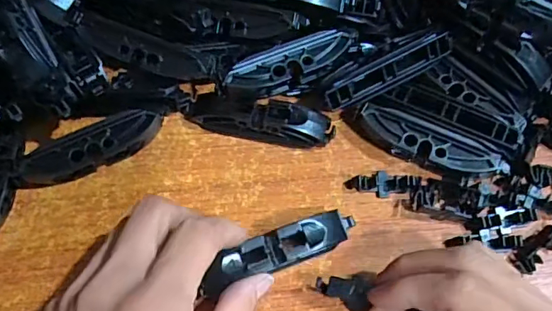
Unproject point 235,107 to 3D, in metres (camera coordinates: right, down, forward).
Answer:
(-0.022, -0.026, 0.272)

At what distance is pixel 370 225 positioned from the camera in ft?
0.82

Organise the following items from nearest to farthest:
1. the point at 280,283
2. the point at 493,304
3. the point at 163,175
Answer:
the point at 493,304 → the point at 280,283 → the point at 163,175

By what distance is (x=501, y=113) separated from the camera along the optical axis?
0.26 metres

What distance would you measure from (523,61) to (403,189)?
0.09 metres

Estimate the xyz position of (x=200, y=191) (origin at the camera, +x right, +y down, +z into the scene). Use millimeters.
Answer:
(-39, 19, 258)

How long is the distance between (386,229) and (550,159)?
103mm

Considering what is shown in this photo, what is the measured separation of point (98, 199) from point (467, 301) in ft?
0.59

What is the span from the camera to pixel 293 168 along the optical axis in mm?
264

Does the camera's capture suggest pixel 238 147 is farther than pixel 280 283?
Yes

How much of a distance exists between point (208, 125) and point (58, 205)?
87mm

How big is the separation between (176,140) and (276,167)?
0.06 metres

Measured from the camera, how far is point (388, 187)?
0.26 meters

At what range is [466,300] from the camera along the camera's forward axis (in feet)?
0.57

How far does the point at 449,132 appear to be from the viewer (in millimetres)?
256

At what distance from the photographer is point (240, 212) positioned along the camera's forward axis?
0.25m

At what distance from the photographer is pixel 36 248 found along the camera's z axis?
0.793ft

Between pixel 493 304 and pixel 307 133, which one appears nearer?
pixel 493 304

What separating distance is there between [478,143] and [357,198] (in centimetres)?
6.8

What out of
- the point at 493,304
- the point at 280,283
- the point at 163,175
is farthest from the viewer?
the point at 163,175

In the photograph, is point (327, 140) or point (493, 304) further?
point (327, 140)

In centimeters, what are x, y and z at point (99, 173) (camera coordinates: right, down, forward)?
(-9.3, 0.9, 26.0)

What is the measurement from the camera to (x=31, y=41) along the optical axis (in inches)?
9.11
